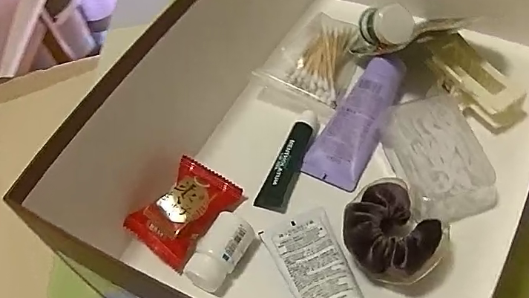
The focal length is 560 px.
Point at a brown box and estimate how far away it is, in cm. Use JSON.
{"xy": [73, 133], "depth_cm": 31.1}
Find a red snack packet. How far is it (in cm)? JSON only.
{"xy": [185, 212], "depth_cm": 36.5}
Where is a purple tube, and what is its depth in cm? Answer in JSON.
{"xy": [359, 122], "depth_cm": 39.0}
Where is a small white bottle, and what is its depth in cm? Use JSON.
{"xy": [222, 253], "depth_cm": 34.4}
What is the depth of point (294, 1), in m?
0.47
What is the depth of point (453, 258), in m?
0.33
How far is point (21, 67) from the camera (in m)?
1.20
